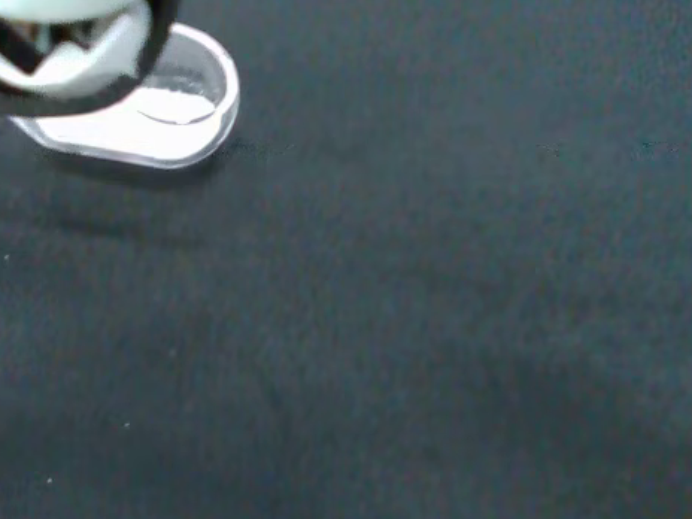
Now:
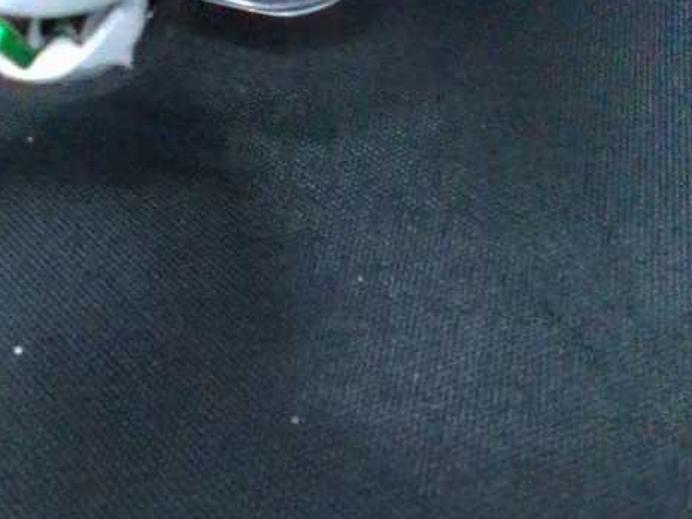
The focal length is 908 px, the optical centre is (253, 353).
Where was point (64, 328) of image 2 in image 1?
[17, 370]
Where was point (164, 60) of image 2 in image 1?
[88, 207]
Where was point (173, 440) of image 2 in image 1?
[67, 432]
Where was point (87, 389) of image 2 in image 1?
[26, 404]
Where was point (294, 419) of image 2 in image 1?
[128, 424]
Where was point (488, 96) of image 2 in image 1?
[263, 245]
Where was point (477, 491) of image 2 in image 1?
[209, 463]
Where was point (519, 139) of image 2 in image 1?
[273, 273]
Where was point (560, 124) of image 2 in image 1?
[296, 265]
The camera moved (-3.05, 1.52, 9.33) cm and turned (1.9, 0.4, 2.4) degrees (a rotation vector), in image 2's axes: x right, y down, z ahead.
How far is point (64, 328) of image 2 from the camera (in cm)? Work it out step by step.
Same point in image 1: (17, 370)
Lens distortion: small
Corrected for the turn = (17, 370) rotated by (-1.9, -0.4, -2.4) degrees = (11, 410)
Parallax in y = 410 - 328 = 82 px
Pixels from centre = 410 - 353 = 57 px
Depth = (focal length * move down - pixels from centre * move ahead) / parallax = (908 * 1.52 - 57 * 9.33) / 82 = (1380.16 - 531.81) / 82 = 848.35 / 82 = 10.3 cm
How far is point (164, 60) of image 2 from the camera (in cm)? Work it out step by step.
Same point in image 1: (88, 207)
Lens distortion: small
Corrected for the turn = (88, 207) rotated by (-1.9, -0.4, -2.4) degrees = (77, 245)
Parallax in y = 245 - 60 = 185 px
Pixels from centre = 245 - 353 = -108 px
Depth = (focal length * move down - pixels from centre * move ahead) / parallax = (908 * 1.52 - (-108) * 9.33) / 185 = (1380.16 - (-1007.64)) / 185 = 2387.8 / 185 = 12.9 cm
